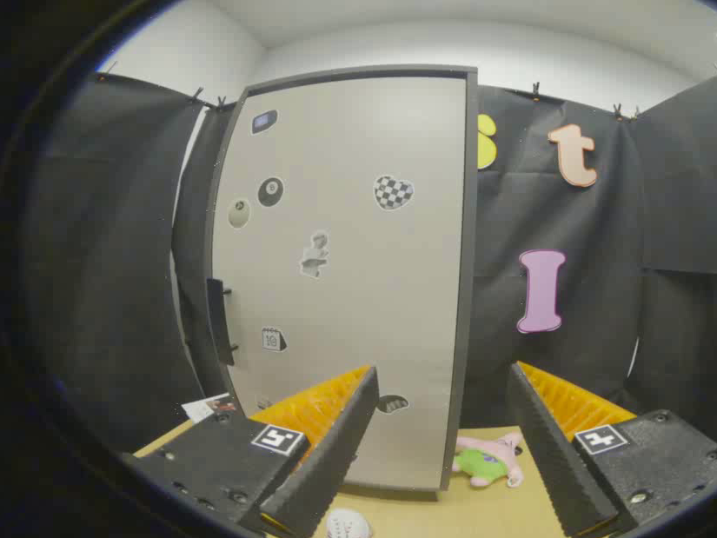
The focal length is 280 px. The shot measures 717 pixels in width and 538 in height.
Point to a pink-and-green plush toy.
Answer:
(489,461)

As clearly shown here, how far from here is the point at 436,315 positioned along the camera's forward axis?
0.375m

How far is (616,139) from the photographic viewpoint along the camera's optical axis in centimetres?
60.5

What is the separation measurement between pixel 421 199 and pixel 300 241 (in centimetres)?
19.4

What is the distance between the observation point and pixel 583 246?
805 mm

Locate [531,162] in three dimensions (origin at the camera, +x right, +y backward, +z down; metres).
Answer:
(0.636, -0.848, -0.476)

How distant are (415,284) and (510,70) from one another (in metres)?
1.307

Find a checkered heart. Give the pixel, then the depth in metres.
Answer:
[393,192], 0.384 metres

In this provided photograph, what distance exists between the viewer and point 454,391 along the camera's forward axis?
37.2 centimetres

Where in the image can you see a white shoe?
(347, 536)

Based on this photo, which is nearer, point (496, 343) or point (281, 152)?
point (281, 152)

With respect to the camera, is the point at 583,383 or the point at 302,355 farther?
the point at 583,383

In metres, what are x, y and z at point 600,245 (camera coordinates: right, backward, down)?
(0.904, -0.764, -0.098)

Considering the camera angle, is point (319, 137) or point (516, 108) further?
point (516, 108)

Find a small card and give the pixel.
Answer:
[209, 408]

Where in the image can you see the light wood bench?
(463, 516)

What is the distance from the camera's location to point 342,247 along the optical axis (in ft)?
1.328

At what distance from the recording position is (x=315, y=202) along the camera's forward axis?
1.360ft

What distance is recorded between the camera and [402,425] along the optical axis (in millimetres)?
396

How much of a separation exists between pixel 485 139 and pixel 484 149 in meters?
0.053

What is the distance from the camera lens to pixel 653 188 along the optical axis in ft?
1.525

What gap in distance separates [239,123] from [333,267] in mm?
401
